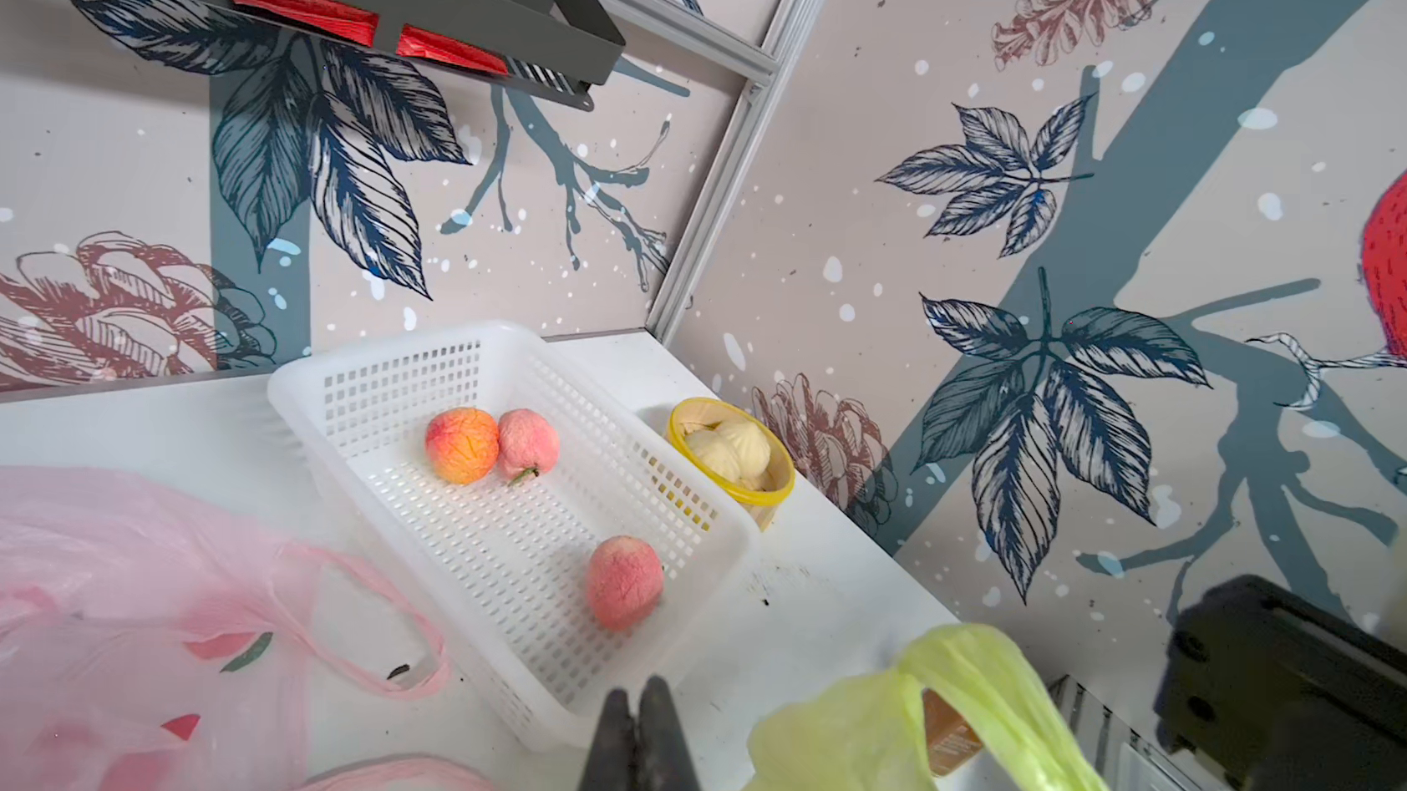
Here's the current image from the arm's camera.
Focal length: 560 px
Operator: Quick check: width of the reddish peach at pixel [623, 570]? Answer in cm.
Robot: 6.2 centimeters
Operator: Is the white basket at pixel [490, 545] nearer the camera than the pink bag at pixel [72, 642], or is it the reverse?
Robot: the pink bag
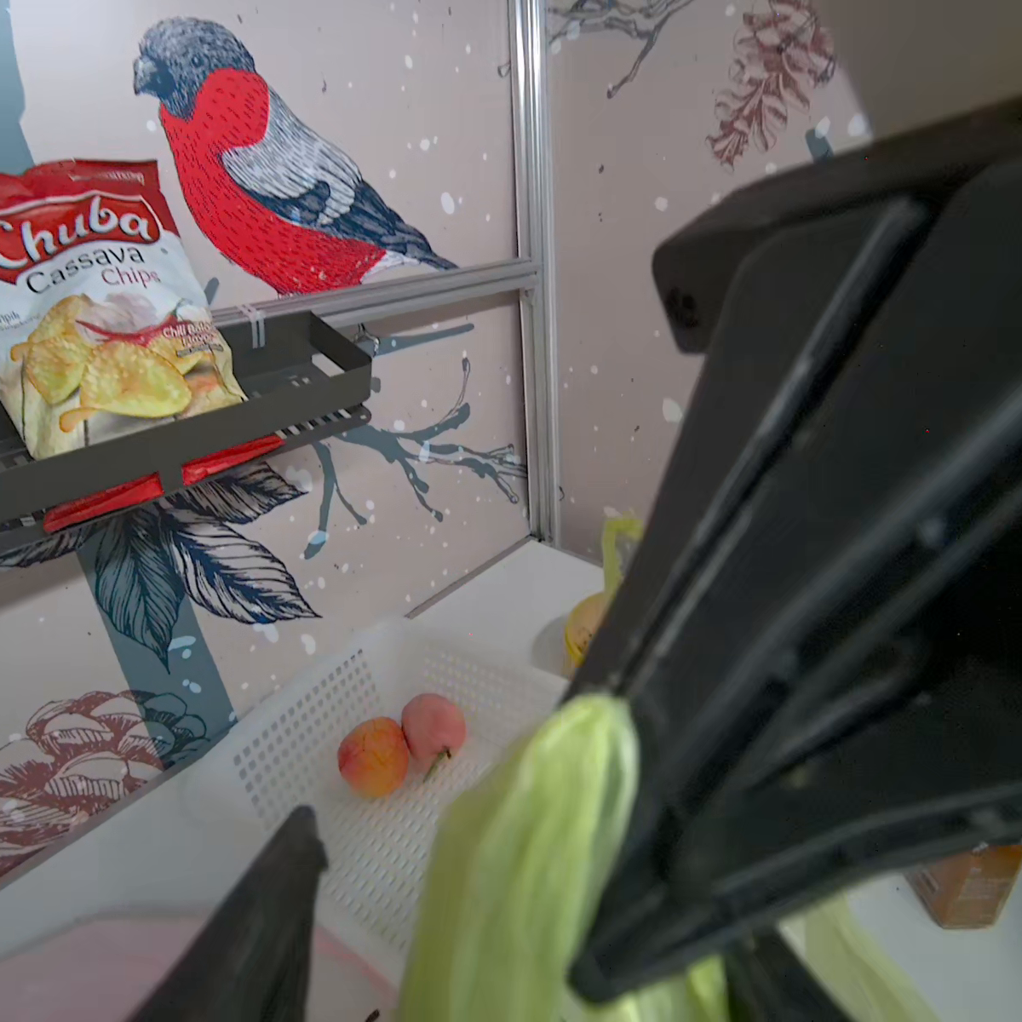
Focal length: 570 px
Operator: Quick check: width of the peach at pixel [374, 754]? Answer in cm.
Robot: 6.5 centimeters
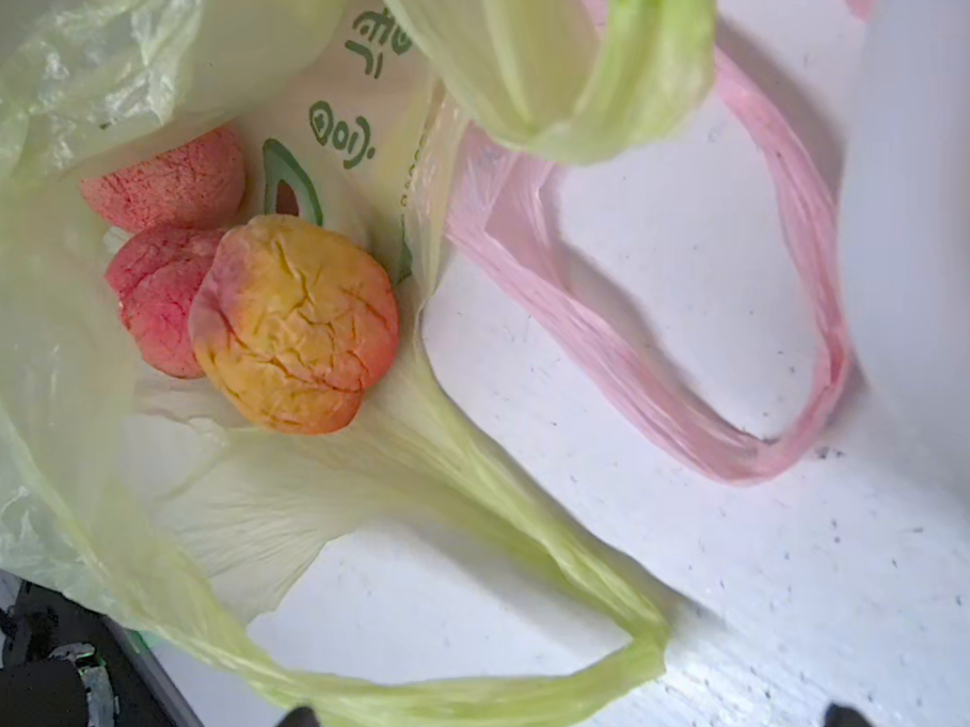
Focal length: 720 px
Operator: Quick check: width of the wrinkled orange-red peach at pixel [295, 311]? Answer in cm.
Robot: 6.7 centimeters
